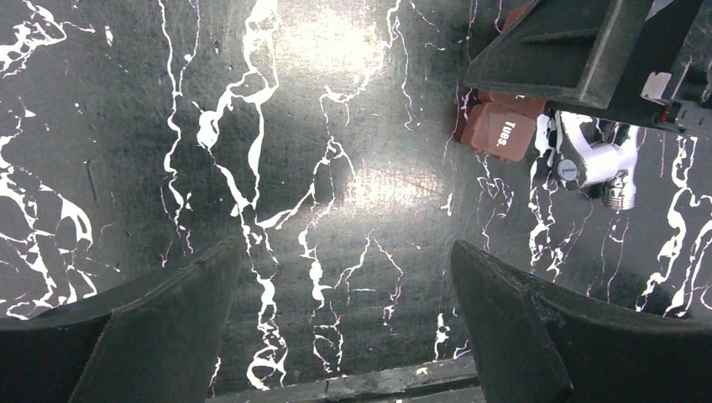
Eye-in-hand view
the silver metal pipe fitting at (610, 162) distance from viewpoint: 24 cm
